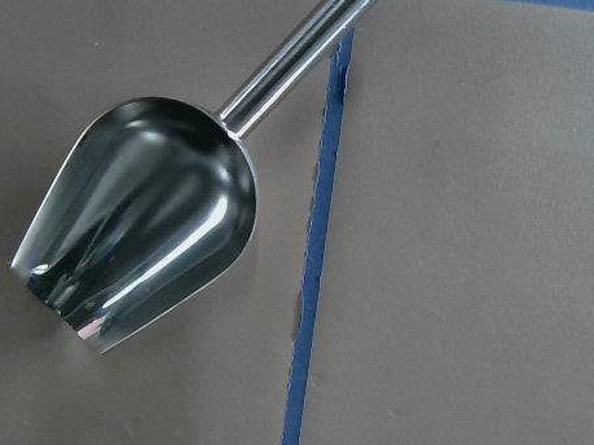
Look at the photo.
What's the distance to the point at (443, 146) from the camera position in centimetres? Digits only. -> 34.8
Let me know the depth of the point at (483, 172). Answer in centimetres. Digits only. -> 34.9
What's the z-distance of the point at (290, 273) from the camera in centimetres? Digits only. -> 35.2
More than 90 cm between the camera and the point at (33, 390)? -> No.
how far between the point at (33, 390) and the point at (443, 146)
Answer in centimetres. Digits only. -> 28.3
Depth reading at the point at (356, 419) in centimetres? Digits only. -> 35.9
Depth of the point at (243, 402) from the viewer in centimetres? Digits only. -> 35.7
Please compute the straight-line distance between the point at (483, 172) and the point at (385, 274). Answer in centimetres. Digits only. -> 8.2
